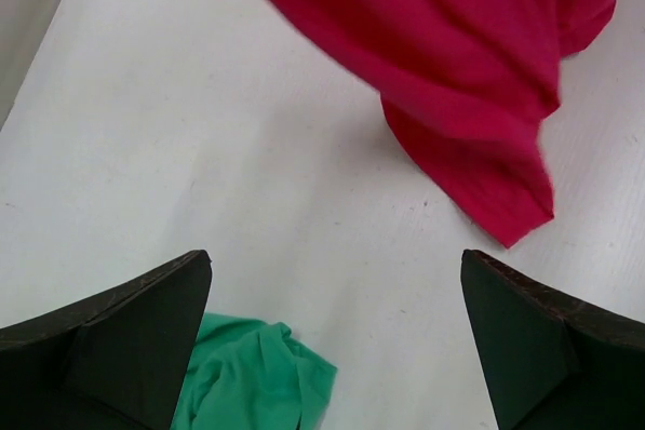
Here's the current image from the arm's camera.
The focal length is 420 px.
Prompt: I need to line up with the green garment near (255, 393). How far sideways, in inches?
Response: left by 2.4

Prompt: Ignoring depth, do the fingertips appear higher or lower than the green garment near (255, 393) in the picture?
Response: higher

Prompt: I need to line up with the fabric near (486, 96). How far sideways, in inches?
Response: right by 3.7

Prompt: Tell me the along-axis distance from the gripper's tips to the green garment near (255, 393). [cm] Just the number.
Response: 1.0

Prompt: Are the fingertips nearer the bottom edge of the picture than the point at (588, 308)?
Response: no

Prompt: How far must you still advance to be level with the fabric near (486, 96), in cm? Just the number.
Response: 14.3

